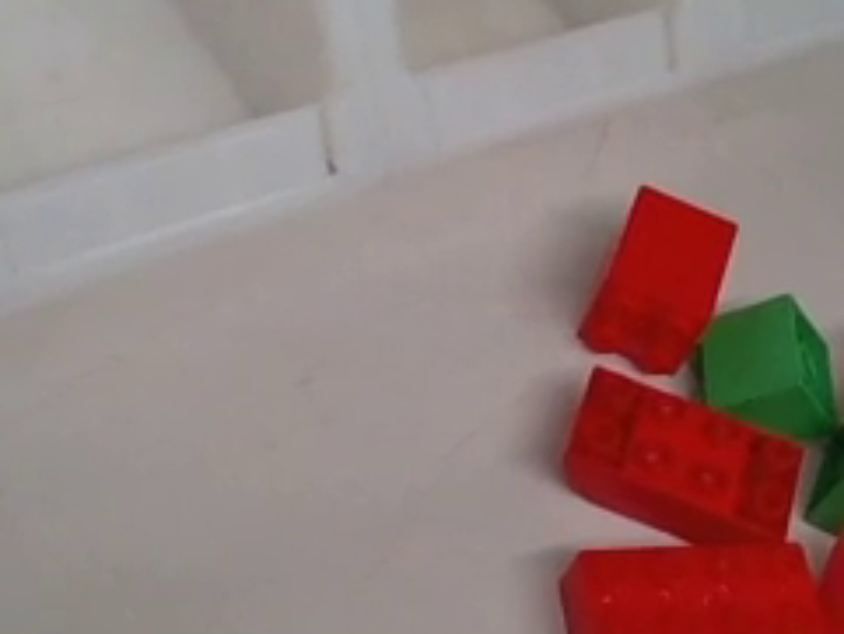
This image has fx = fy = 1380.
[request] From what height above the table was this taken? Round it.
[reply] 13 in.
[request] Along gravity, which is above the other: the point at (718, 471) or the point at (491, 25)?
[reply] The point at (718, 471).
